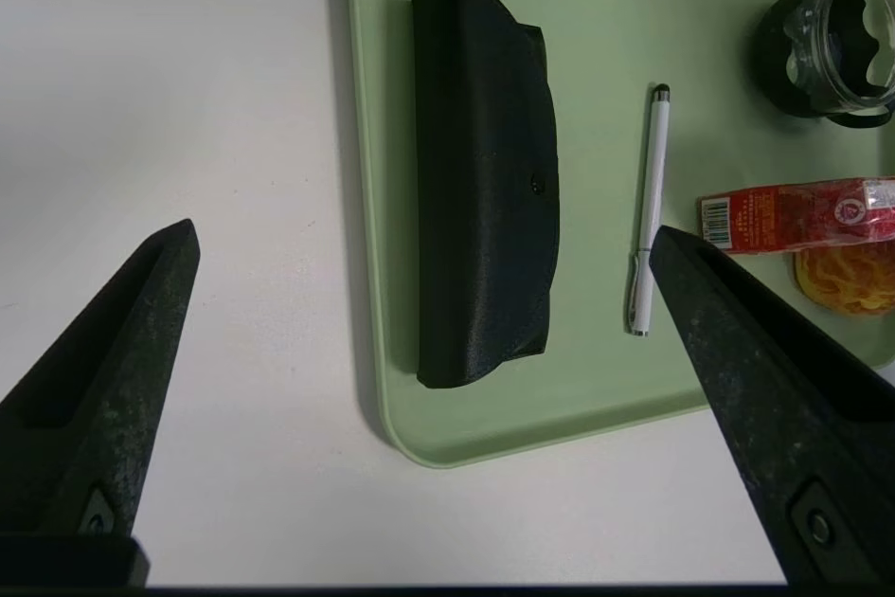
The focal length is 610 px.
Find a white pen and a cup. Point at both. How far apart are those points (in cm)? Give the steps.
White pen: pixel (660, 108), depth: about 33.3 cm
Cup: pixel (832, 42), depth: about 34.4 cm
Offset in the image plane: about 11.2 cm
Depth offset = 34.4 - 33.3 = 1.1 cm
Total distance = sqrt(offset in the image plane^2 + depth offset^2) = sqrt(11.2^2 + 1.1^2) = 11.3 cm
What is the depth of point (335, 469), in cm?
27.8
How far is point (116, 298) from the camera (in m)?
0.096
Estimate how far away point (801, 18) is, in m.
0.327
